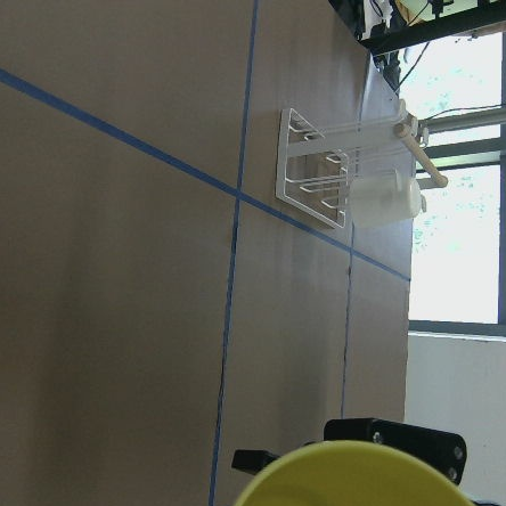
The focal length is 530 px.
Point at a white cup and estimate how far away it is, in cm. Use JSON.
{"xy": [382, 198], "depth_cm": 73.4}
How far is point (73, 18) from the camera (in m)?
0.47
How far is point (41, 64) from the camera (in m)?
0.44
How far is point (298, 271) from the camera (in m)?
0.81
